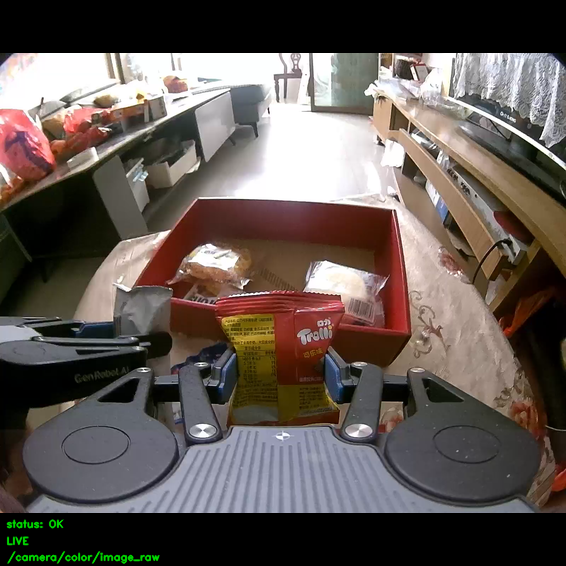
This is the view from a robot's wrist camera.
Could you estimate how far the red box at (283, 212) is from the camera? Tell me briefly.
Looks like 0.343 m.
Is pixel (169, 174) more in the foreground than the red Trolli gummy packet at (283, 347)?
No
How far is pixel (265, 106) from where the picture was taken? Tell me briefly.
Roughly 1.663 m from the viewpoint.
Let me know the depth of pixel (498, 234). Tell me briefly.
Maybe 0.327 m.
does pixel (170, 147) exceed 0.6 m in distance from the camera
Yes
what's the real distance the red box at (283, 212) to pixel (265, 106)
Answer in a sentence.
They're about 1.876 m apart.
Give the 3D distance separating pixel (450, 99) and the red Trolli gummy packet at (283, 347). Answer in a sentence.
I get 1.074 m.
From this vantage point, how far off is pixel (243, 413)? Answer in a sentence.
It's 0.125 m away.
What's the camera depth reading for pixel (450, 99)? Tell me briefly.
Approximately 0.620 m.
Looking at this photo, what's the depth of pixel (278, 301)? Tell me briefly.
About 0.134 m.
